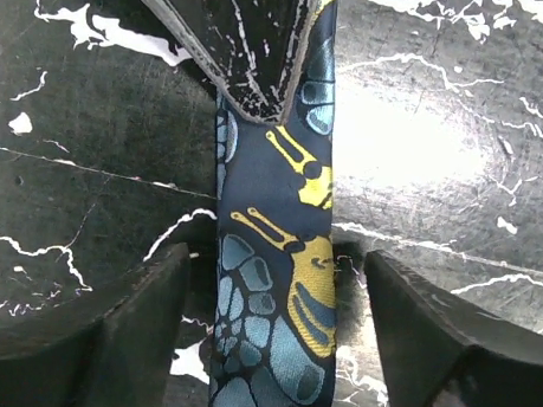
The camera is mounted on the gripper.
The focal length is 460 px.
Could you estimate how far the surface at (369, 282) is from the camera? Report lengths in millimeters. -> 151 mm
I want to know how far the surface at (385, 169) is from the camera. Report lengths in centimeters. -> 15.6 cm
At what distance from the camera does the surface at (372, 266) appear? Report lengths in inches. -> 5.7 in
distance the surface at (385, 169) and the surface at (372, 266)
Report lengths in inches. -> 1.3 in
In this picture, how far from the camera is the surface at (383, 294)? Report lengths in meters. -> 0.129 m
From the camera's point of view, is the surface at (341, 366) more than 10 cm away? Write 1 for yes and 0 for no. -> 1
